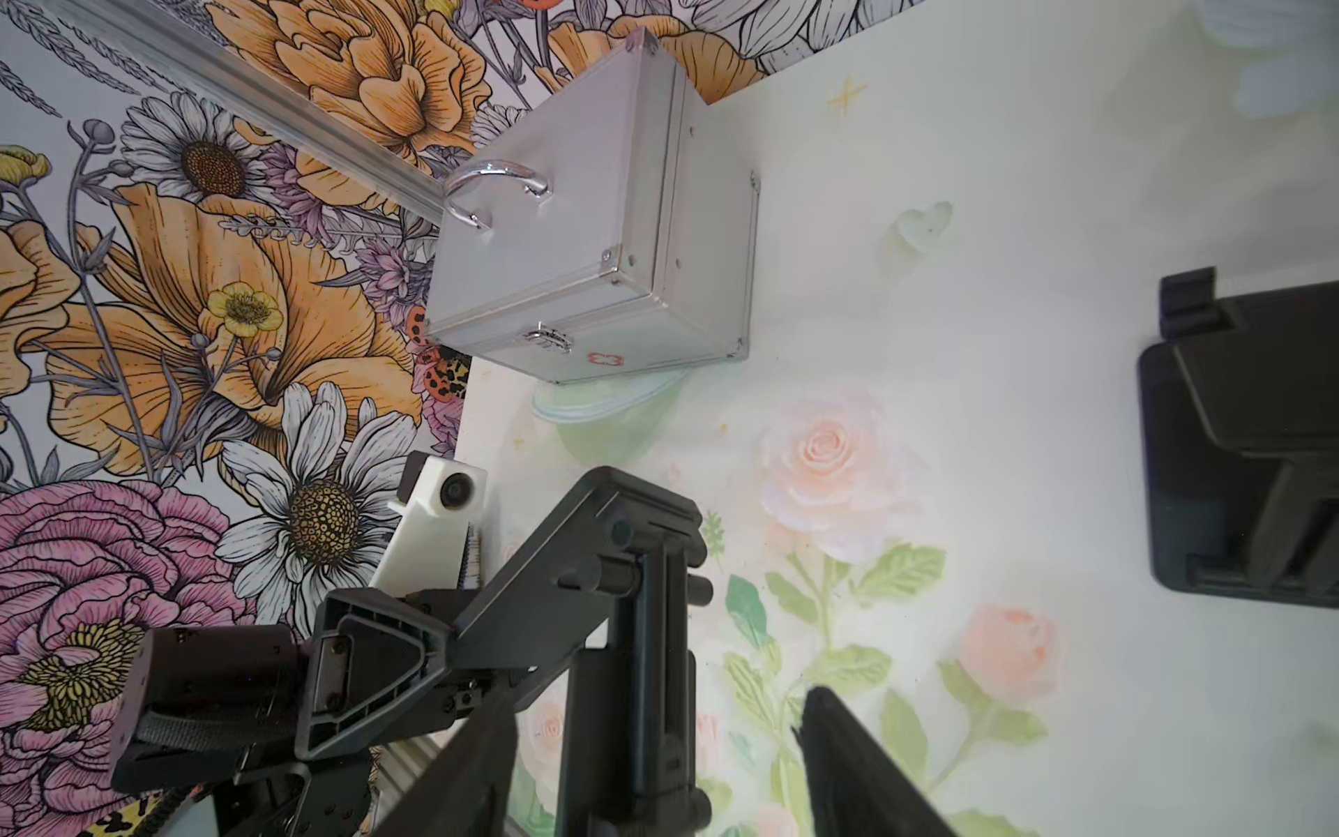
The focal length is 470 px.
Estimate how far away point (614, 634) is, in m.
0.167
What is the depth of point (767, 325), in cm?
39.1
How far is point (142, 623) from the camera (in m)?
0.480
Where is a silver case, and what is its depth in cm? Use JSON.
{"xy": [602, 283], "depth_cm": 29.7}
